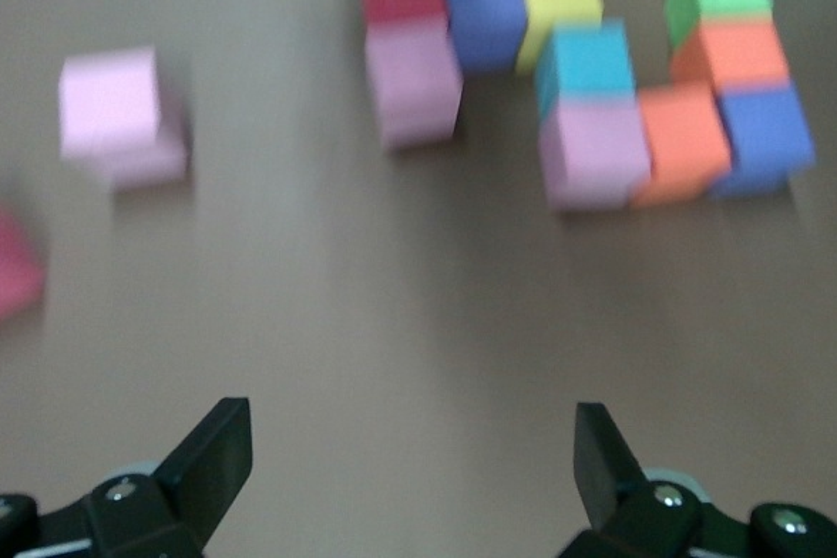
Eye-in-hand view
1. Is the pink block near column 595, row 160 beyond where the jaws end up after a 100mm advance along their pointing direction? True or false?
true
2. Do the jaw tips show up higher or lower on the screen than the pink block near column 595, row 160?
lower
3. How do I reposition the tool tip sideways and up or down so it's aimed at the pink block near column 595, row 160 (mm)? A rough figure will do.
right 115; up 87
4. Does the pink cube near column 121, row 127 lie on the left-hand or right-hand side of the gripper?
left
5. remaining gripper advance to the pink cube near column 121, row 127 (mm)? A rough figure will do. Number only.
212
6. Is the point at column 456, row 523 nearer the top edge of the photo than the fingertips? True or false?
false
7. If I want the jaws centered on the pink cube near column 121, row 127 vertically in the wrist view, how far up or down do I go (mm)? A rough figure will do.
up 108
